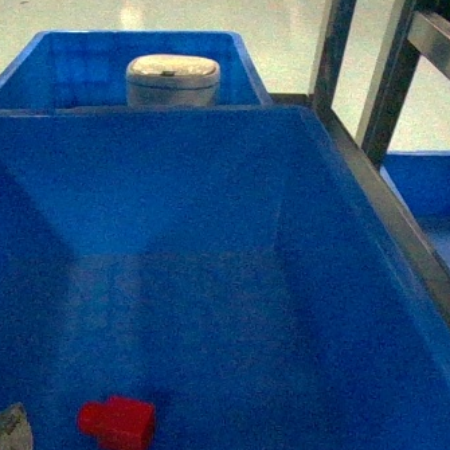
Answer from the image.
How far should I advance the hand so its fingertips are level with the red block at column 118, row 425? A rough figure will do. Reply in plain English.
Answer:
Roughly 23 cm ahead of the tips.
What two moves in the plane normal to the approach direction would put the TCP in line with the red block at column 118, row 425? A rough figure will do. Reply in plain English.
Answer:
Correction is 8 cm to the left and 22 cm down.
